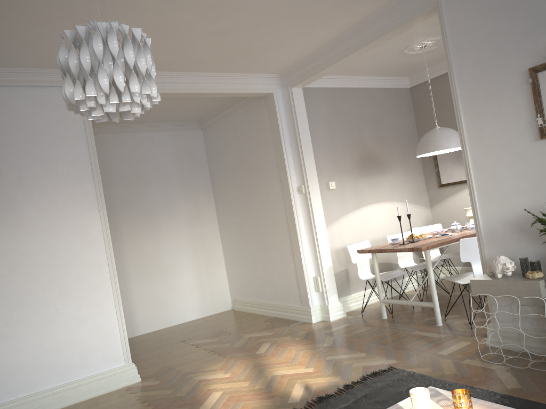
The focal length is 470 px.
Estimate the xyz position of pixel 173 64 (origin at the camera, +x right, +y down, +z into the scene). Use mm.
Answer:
(-923, -1366, 4363)

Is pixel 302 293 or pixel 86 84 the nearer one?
pixel 86 84

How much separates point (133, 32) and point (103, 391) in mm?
3277

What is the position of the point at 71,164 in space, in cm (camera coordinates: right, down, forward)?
(-175, -41, 409)

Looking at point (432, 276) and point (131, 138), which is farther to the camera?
point (131, 138)

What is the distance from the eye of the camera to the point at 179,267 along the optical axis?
21.6 feet

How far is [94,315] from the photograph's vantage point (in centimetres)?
407

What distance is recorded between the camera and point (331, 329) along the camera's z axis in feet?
15.8

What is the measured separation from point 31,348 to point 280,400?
2079mm

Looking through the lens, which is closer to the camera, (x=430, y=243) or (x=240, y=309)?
(x=430, y=243)

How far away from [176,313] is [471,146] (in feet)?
14.8

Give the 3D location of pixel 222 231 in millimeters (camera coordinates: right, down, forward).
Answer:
(-732, 282, 6865)

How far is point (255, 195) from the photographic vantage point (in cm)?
595

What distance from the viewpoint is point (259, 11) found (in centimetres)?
357

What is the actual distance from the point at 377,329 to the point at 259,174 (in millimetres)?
2336

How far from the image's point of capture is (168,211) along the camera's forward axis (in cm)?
658

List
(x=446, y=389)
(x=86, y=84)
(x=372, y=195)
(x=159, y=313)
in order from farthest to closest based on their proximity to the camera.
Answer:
(x=159, y=313) → (x=372, y=195) → (x=446, y=389) → (x=86, y=84)

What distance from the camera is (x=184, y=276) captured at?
660cm

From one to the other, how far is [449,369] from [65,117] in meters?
3.66

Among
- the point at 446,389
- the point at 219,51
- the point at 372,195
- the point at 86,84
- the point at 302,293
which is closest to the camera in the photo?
the point at 86,84

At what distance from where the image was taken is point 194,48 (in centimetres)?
406

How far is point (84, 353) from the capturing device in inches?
158

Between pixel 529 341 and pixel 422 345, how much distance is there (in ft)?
2.69
